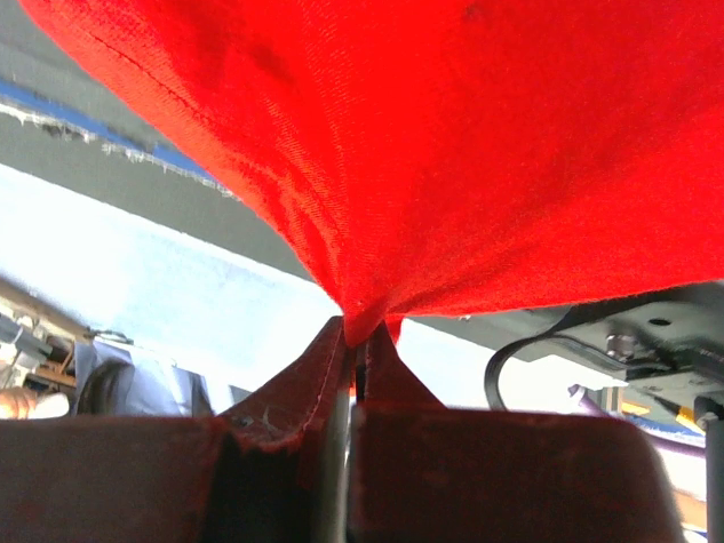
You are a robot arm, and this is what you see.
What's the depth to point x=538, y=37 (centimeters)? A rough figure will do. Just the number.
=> 8
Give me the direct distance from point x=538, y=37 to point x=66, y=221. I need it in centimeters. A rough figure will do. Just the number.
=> 23
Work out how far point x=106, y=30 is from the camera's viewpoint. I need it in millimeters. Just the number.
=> 102
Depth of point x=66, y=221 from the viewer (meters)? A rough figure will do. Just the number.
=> 0.24
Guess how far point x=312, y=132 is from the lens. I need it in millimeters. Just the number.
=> 110
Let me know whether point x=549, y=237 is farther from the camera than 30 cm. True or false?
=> False.
